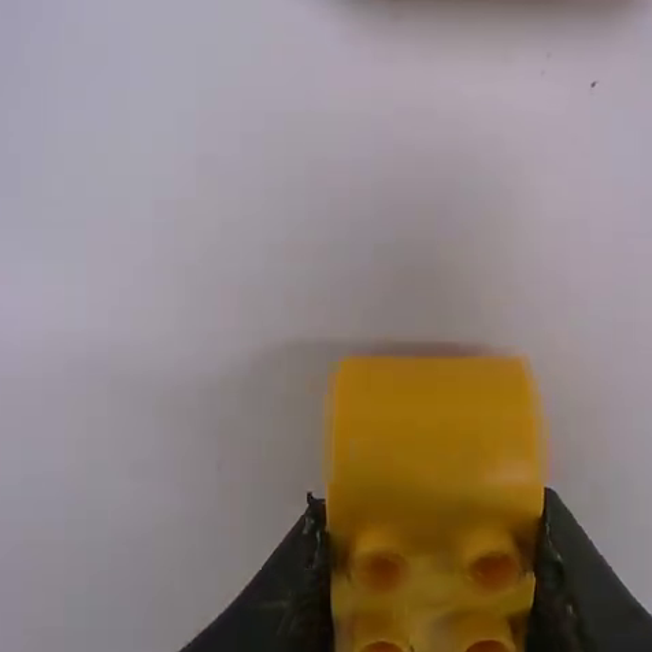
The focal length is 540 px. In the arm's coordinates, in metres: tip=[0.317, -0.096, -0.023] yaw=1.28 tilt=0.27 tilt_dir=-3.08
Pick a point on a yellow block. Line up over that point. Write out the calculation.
Yellow block: pixel (434, 432)
Going straight down, the gripper lands at: (407, 528)
Offset right in the picture: about 0.005 m
Offset up in the picture: about 0.023 m
Picture right, in the arm's axes = (cos(yaw), sin(yaw)) = (cos(1.28), sin(1.28)) = (0.287, 0.958)
Picture up, in the arm's axes = (-sin(yaw), cos(yaw)) = (-0.958, 0.287)
Move = offset right * picture right + offset up * picture up = 0.005 * (0.287, 0.958) + 0.023 * (-0.958, 0.287) = (-0.021, 0.011) m
Goal = tip + move = (0.317, -0.096) + (-0.021, 0.011) = (0.296, -0.085) m
Distance to move = sqrt((-0.021)^2 + 0.011^2) = 0.024 m
Lined up already (within 0.02 m)? 0.024 >= 0.02, so no
